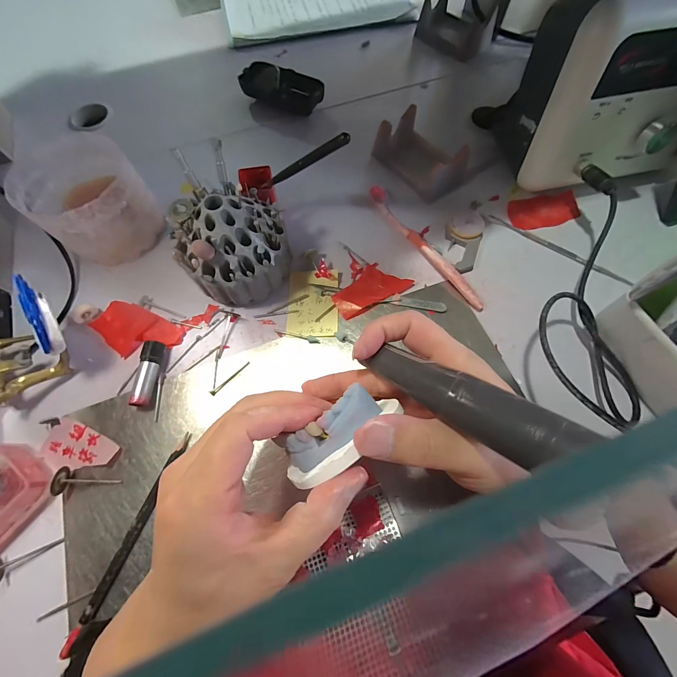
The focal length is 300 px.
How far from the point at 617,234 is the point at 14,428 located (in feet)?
2.108

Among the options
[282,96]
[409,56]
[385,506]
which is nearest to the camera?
[385,506]

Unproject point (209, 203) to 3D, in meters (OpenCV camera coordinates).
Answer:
(-0.107, -0.112, 0.252)

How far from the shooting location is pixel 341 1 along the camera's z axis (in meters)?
0.503

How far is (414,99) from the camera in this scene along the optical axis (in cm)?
42.5

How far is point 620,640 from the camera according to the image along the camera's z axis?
0.365 meters

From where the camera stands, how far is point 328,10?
1.619 ft

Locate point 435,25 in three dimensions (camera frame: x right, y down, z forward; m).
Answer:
(0.153, -0.492, 0.477)

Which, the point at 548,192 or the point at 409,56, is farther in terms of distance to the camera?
the point at 409,56

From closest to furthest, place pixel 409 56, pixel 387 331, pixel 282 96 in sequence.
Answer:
pixel 387 331, pixel 282 96, pixel 409 56

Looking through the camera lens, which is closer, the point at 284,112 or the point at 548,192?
the point at 548,192

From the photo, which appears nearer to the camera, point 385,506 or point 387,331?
point 387,331

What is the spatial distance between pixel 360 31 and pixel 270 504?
66.1 cm

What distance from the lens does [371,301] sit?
1.014 ft

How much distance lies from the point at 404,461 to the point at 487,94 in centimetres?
54.6

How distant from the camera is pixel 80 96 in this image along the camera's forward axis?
16.72 inches

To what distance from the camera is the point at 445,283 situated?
319mm

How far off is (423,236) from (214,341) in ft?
0.823

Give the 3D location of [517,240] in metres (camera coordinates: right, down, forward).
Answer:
(0.199, -0.109, 0.337)

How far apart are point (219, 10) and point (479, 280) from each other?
61.2cm

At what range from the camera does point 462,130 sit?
1.344 feet

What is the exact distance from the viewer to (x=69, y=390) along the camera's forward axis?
278mm

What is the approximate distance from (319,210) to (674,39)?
0.333 metres
